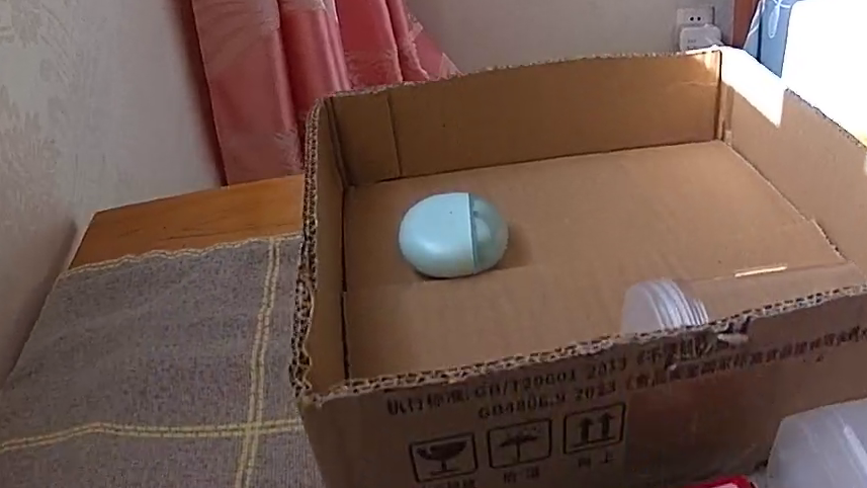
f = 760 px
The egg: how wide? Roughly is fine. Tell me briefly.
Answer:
About 5 cm across.
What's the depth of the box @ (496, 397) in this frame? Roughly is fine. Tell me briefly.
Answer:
22 cm, roughly.
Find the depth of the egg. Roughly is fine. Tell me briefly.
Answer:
I'd estimate 34 cm.
